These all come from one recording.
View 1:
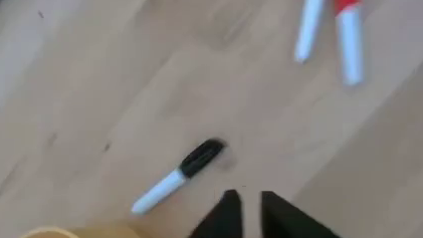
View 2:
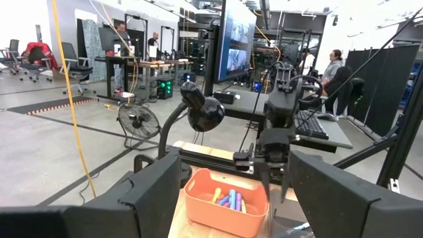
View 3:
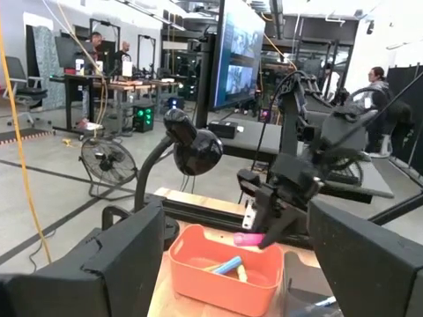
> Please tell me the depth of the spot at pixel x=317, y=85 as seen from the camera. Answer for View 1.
0.234 meters
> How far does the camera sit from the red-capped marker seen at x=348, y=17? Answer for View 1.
0.233 meters
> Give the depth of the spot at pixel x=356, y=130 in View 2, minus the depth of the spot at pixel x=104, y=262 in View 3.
4.347 meters
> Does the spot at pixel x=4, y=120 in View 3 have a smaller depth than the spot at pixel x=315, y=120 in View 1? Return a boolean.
false
